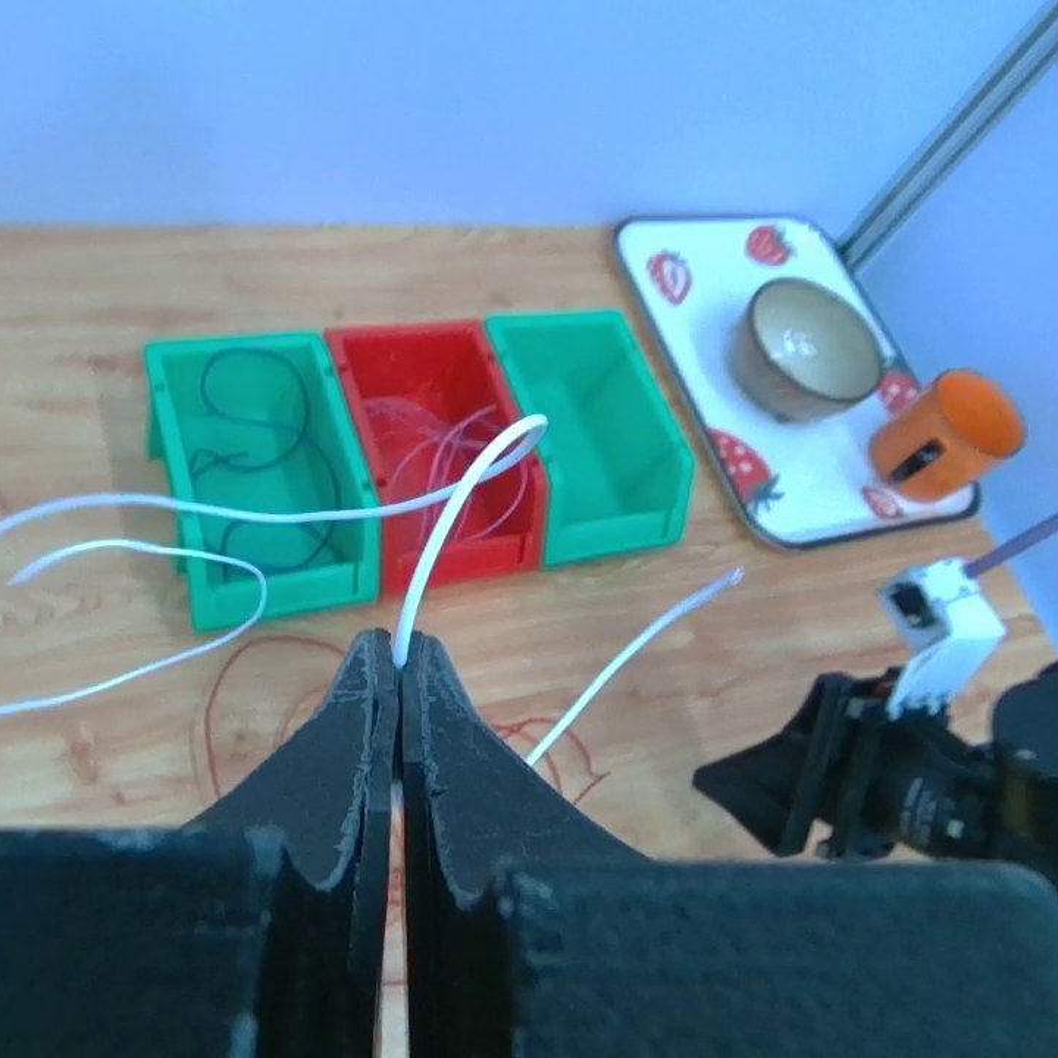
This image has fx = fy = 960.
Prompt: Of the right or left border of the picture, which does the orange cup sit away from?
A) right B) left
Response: B

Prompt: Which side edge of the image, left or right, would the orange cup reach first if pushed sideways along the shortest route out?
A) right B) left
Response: A

